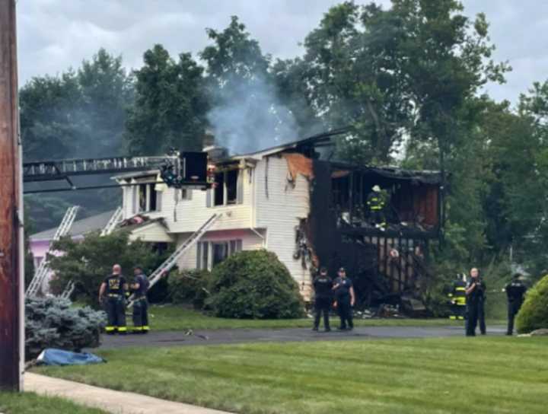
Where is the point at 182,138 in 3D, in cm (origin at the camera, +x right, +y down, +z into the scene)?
(-488, -366, 5434)

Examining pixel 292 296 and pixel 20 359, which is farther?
pixel 292 296

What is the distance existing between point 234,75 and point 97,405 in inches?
1792

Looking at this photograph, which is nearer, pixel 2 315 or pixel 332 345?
pixel 2 315

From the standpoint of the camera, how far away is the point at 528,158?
5909 centimetres

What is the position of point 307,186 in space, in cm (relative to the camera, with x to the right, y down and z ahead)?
(116, -70, 3572)

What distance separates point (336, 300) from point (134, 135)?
106ft

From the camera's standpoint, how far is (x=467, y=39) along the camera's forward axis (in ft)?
167

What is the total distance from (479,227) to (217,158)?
22.1 metres

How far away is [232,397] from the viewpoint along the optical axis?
1220 cm

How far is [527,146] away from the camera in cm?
5941

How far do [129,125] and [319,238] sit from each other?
77.0ft

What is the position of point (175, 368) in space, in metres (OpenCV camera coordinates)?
(-1.50, 2.46, 15.58)

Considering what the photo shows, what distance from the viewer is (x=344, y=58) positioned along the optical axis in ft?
170

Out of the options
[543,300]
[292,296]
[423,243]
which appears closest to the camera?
[543,300]

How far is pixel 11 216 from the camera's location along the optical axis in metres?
12.4

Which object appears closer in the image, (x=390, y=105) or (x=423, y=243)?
(x=423, y=243)

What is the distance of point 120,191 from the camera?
72.1 meters

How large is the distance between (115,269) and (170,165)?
3.52m

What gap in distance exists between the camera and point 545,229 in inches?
2301

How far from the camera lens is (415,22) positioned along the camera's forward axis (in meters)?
50.8

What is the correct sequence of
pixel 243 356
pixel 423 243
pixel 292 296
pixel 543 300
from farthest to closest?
pixel 423 243
pixel 292 296
pixel 543 300
pixel 243 356

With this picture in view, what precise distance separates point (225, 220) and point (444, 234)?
1349 cm
